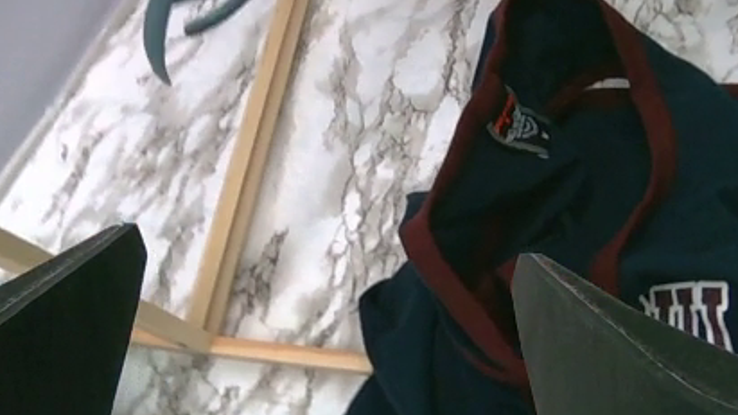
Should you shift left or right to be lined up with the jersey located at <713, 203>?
right
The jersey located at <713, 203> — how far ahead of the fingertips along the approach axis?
13.5 centimeters
